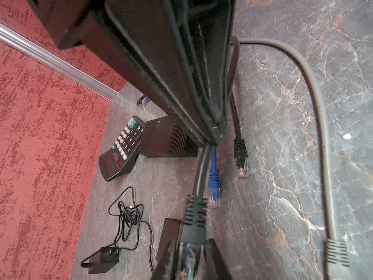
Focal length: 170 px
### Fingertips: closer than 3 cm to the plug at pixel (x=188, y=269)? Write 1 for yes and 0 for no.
1

